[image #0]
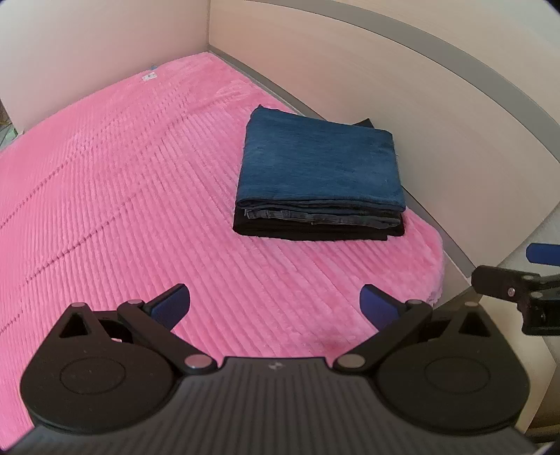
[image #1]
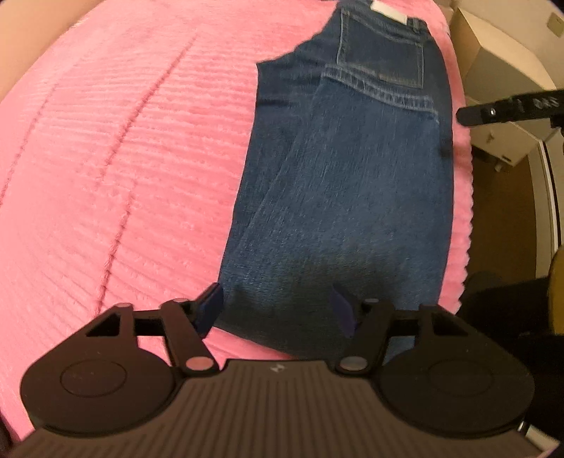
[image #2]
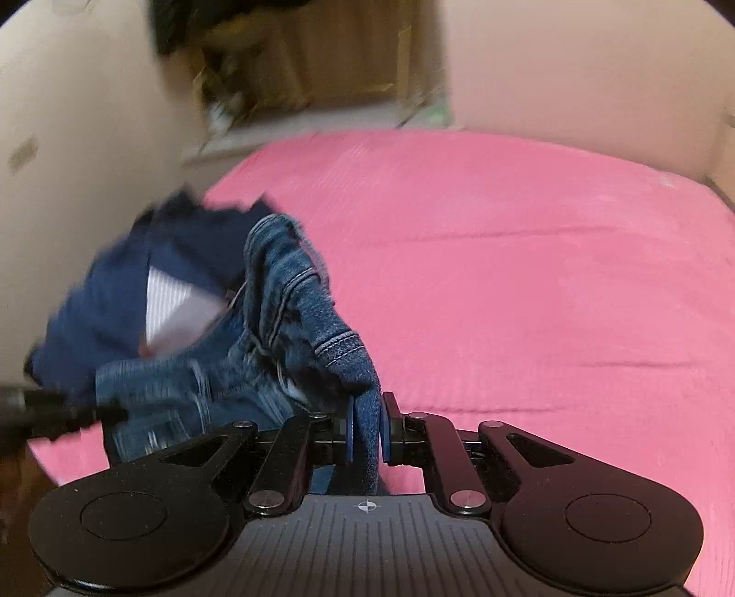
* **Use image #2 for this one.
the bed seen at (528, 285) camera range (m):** 0.503
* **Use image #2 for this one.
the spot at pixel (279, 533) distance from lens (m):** 0.050
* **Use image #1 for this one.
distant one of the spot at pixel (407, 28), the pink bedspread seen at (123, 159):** spot at pixel (407, 28)
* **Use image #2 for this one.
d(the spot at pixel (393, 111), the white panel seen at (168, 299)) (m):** 1.326
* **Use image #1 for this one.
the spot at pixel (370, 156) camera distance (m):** 0.242
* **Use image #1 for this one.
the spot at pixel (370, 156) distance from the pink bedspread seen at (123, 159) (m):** 0.276
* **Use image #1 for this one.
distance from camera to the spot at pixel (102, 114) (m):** 0.296
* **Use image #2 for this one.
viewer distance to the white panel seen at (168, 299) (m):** 0.473
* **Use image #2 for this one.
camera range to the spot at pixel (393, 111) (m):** 1.321
